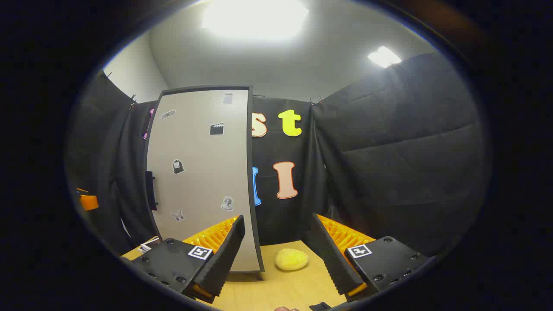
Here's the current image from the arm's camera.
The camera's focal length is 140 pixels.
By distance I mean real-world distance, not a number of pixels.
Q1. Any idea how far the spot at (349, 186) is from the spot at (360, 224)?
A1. roughly 26.4 cm

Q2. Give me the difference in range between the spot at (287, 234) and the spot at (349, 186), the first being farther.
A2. Roughly 33.5 cm farther from the camera.

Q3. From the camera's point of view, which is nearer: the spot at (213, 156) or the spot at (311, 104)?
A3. The spot at (213, 156) sits closer.

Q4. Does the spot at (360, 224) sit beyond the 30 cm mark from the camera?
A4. yes

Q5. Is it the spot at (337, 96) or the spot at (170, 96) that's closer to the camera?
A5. The spot at (170, 96), I think.

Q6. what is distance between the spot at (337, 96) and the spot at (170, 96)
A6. I get 100.6 cm.

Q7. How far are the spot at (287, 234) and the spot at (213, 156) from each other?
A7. About 103.4 cm.

